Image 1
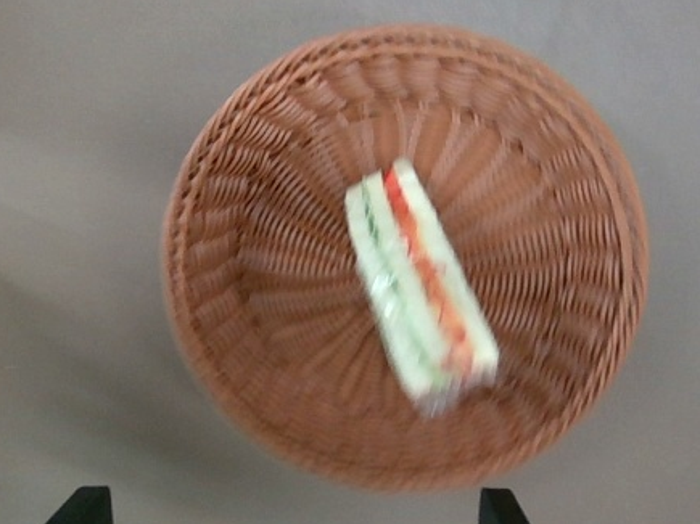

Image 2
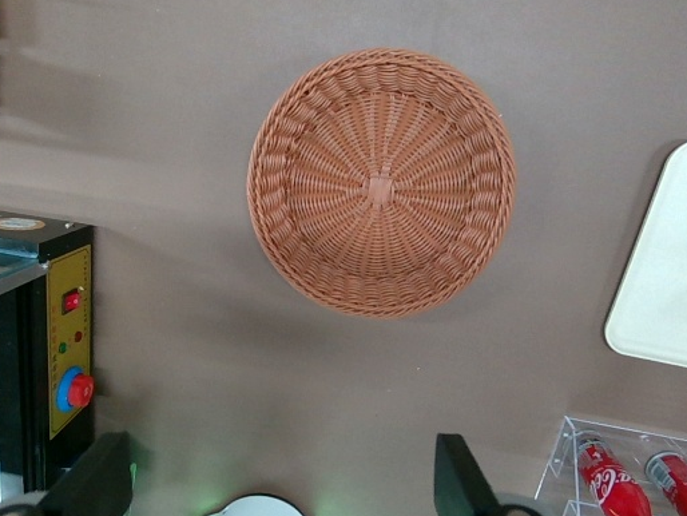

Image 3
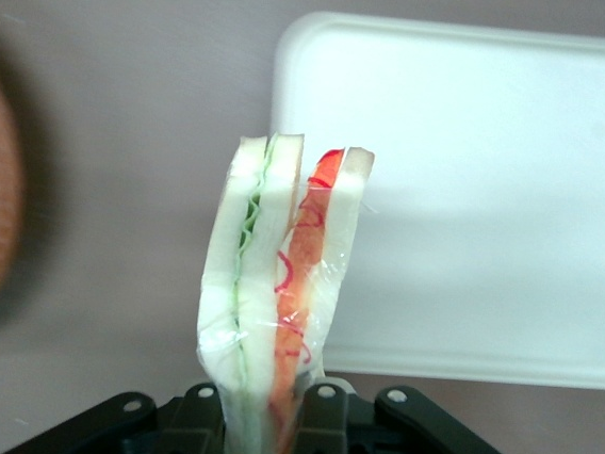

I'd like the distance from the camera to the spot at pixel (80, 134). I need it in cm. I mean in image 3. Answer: 30.0 cm
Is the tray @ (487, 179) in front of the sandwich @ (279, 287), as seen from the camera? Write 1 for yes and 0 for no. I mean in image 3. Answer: 0
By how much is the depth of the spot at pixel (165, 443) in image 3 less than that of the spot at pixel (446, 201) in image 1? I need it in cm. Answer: 31.7 cm
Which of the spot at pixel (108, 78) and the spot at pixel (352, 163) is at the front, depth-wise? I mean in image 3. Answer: the spot at pixel (352, 163)
